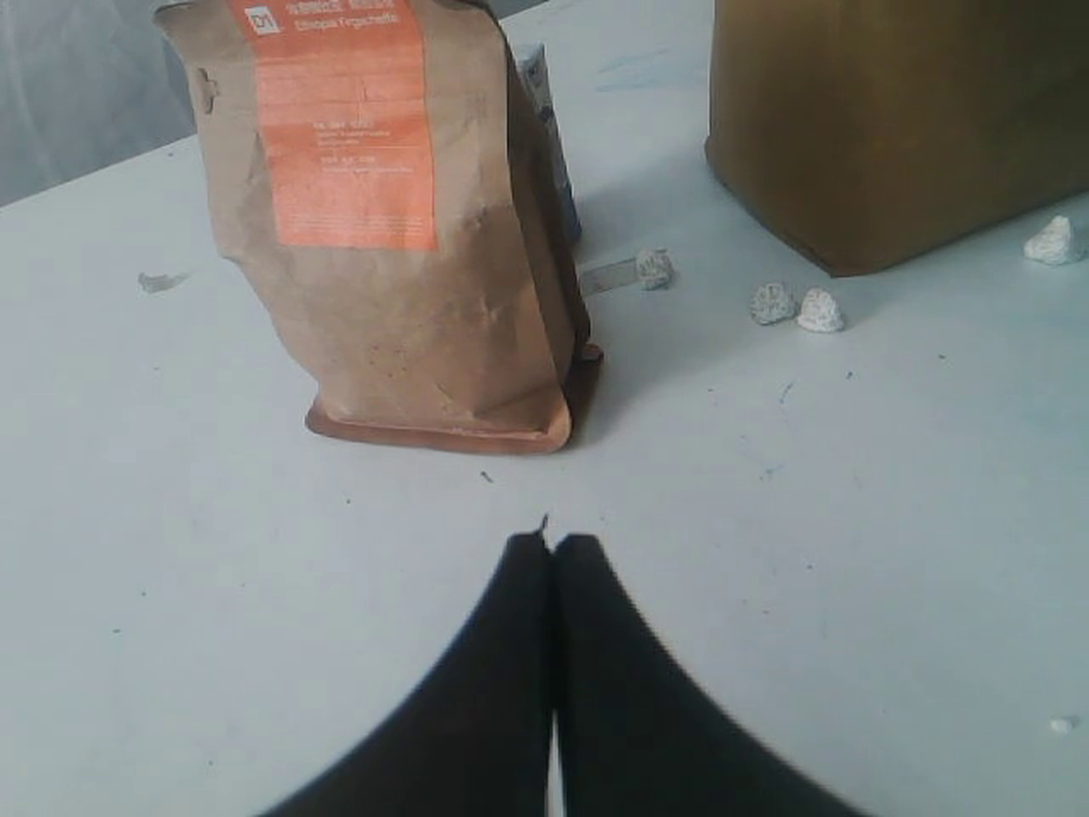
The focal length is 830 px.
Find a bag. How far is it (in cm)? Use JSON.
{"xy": [383, 203], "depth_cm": 25.1}
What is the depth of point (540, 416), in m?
0.313
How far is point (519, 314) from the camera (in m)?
0.275
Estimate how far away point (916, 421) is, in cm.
30.4
